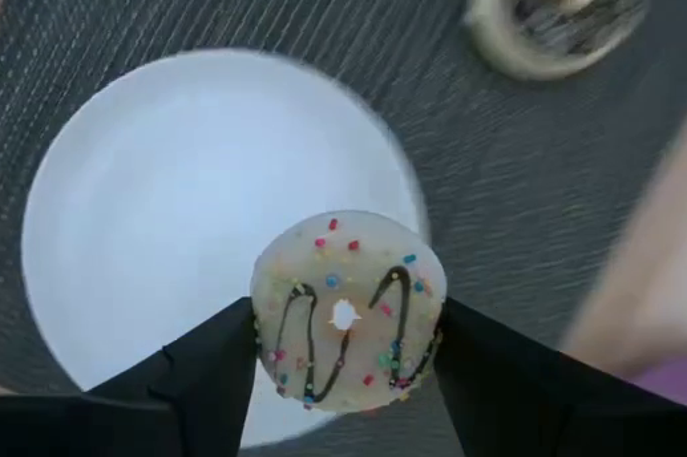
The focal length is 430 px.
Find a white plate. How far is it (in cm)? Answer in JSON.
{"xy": [146, 226], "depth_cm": 21.5}
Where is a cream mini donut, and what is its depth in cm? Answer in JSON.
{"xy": [347, 326], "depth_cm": 9.4}
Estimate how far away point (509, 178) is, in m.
0.227
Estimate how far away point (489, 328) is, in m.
0.084
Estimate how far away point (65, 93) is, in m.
0.208
